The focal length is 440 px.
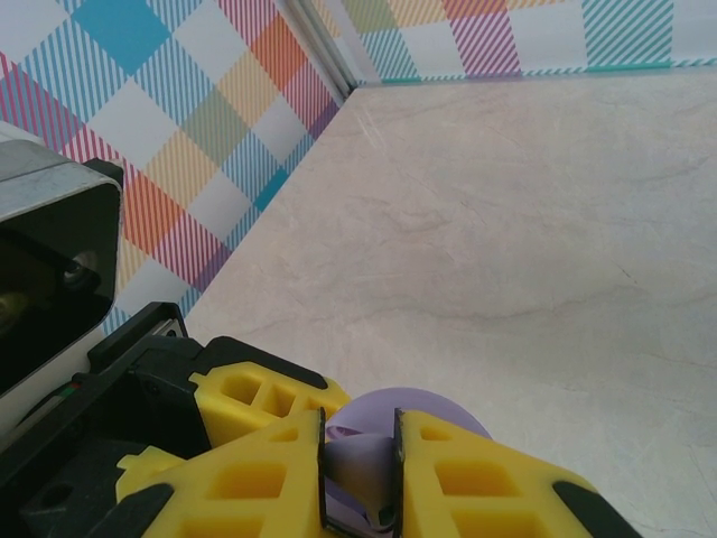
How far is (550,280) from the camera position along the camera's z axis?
410 mm

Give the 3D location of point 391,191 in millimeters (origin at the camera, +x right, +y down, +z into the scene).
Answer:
(51, -106, 587)

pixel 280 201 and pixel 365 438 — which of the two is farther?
pixel 280 201

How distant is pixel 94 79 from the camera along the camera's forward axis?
1.808ft

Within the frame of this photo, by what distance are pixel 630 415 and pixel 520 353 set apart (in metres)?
0.093

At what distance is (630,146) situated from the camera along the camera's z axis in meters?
0.448

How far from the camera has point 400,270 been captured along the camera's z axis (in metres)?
0.504

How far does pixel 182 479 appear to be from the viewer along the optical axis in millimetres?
64

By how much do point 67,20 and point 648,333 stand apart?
692 millimetres

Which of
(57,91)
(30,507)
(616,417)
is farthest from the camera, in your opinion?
(57,91)

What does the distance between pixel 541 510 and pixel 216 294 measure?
0.632 m

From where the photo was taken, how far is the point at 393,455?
0.084m

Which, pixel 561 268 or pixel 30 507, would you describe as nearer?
pixel 30 507

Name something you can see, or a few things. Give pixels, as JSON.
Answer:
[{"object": "case lid", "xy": [431, 407]}]

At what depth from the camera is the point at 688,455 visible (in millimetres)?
294

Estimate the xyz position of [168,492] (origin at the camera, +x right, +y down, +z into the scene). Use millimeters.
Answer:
(-26, 31, 61)

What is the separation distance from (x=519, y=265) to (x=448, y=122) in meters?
0.267

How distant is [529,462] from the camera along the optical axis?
67mm
